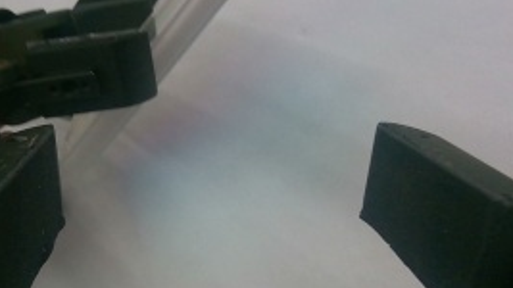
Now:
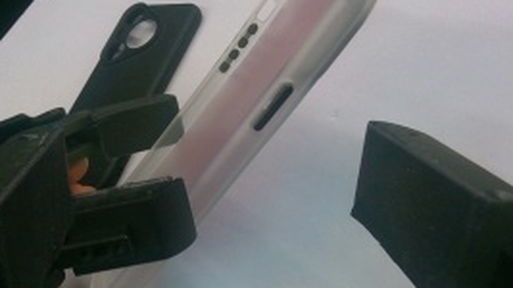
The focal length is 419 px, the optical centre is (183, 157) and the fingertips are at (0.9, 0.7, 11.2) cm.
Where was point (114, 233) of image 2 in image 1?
[82, 70]
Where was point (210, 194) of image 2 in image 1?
[171, 53]
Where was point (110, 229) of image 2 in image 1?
[81, 70]
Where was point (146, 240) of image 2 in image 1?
[112, 84]
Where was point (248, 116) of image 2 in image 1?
out of view
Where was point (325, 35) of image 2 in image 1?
out of view
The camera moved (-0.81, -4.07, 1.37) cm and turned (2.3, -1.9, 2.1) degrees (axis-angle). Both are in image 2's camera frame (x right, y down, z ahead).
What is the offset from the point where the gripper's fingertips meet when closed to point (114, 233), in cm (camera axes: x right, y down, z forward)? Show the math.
In image 1: (82, 70)
Lens distortion: small
With the camera's turn undone = (82, 70) rotated by (-2.3, 1.9, -2.1) degrees = (95, 91)
Parallax in y = 91 - 233 = -142 px
Pixels from centre = 91 - 157 = -66 px
Depth = (focal length * move down - pixels from centre * move ahead) / parallax = (419 * (-4.07) - (-66) * 1.37) / (-142) = (-1705.33 - (-90.42)) / (-142) = -1614.91 / (-142) = 11.4 cm
Right of the camera = (x - centre x) * depth / focal length = (114 - 183) * 11.4 / 419 = -1.9 cm
Down from the camera = (y - centre y) * depth / focal length = (233 - 157) * 11.4 / 419 = 2.1 cm
From the fingertips = (right, down, depth) - fingertips = (-1.9, 2.1, 11.4) - (0.9, 0.7, 11.2) = (-2.8, 1.4, 0.2) cm
Is that point where the fingertips would close? maybe
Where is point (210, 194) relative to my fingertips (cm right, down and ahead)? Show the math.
In image 1: (171, 53)
Lens distortion: small
With the camera's turn undone = (171, 53) rotated by (-2.3, 1.9, -2.1) degrees = (181, 71)
Parallax in y = 71 - 194 = -123 px
Pixels from centre = 71 - 157 = -86 px
Depth = (focal length * move down - pixels from centre * move ahead) / parallax = (419 * (-4.07) - (-86) * 1.37) / (-123) = (-1705.33 - (-117.82)) / (-123) = -1587.51 / (-123) = 12.9 cm
Right of the camera = (x - centre x) * depth / focal length = (210 - 183) * 12.9 / 419 = 0.8 cm
Down from the camera = (y - centre y) * depth / focal length = (194 - 157) * 12.9 / 419 = 1.1 cm
From the fingertips = (right, down, depth) - fingertips = (0.8, 1.1, 12.9) - (0.9, 0.7, 11.2) = (-0.1, 0.4, 1.7) cm
Is that point where the fingertips would close? maybe
